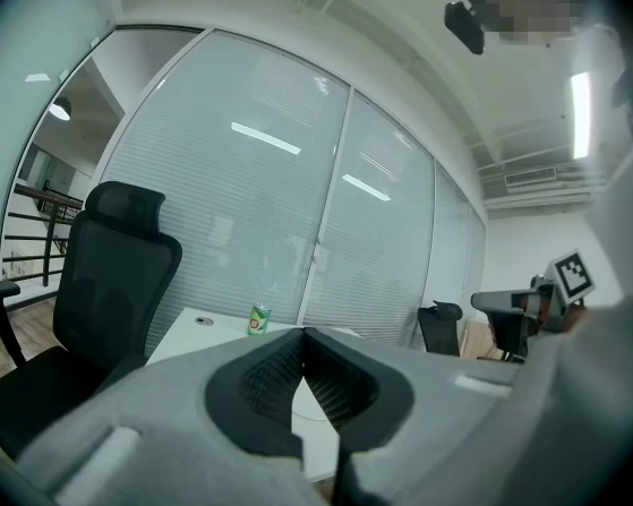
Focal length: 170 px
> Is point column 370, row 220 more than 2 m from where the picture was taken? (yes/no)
no
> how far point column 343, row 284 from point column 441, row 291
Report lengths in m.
The actual distance between point column 343, row 284 and point column 441, row 291 is close to 1.27 m.
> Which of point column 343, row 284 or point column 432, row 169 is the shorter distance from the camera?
In the depth comparison of point column 343, row 284 and point column 432, row 169, the closer one is point column 343, row 284.
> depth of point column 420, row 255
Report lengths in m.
Looking through the camera, point column 420, row 255 is about 1.30 m away.
